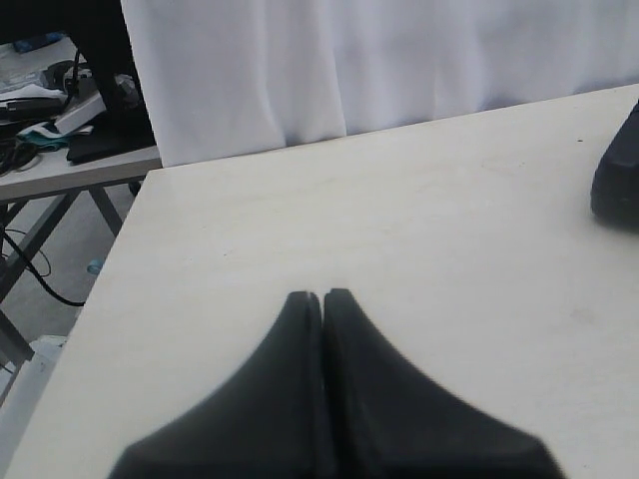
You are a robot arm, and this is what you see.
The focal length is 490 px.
[request] How far does the camera sit from point [422, 131]? Tell me briefly.
[reply] The camera is separated from point [422, 131] by 659 millimetres.
[request] Point [449, 353] to point [422, 131], how far? Tell me briefly.
[reply] The distance from point [449, 353] to point [422, 131] is 385 millimetres.
[request] I'd like the distance from the camera to point [429, 288]. Tell me briefly.
[reply] The camera is separated from point [429, 288] by 396 millimetres.
[request] Okay, point [512, 227] versus point [612, 110]: which one's closer to the camera? Tell me briefly.
[reply] Of point [512, 227] and point [612, 110], nearest the camera position is point [512, 227].
